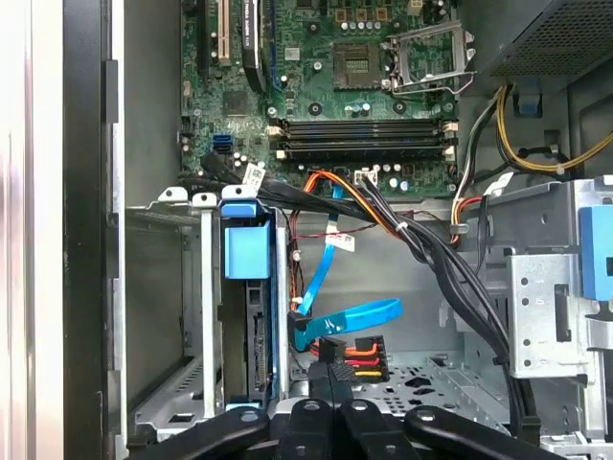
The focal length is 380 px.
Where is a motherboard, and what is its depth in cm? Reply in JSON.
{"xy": [288, 95], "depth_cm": 33.7}
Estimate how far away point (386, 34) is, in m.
0.338
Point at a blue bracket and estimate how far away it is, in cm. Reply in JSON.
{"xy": [595, 218], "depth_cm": 17.9}
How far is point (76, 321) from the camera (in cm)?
17.7
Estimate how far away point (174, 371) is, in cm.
31.1
